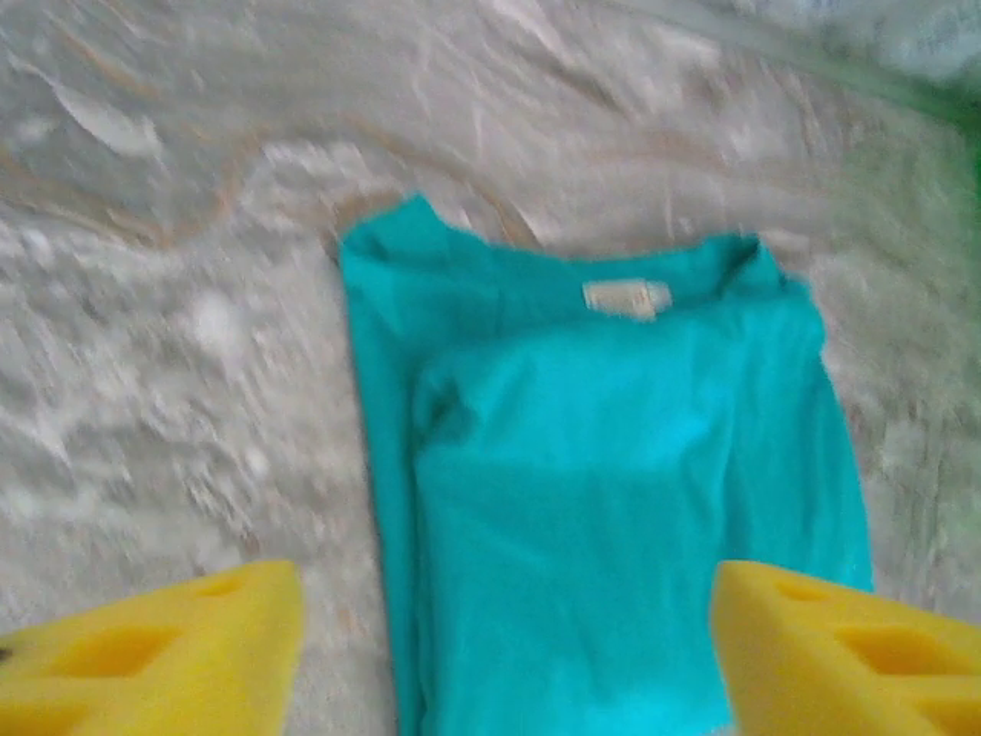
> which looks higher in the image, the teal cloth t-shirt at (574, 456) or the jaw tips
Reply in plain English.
The teal cloth t-shirt at (574, 456) is higher in the image.
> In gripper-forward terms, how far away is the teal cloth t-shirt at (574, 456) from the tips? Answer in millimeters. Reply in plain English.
The gripper's remaining advance to be level with the teal cloth t-shirt at (574, 456) is 120 millimeters.
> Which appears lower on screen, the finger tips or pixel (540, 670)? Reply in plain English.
In the 2D image, pixel (540, 670) appears lower than the finger tips.
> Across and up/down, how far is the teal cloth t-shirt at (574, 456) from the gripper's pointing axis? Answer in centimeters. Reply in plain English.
Aligning the claw with the teal cloth t-shirt at (574, 456) in the gripper's own frame takes 2.6 centimeters right and 5.4 centimeters down.
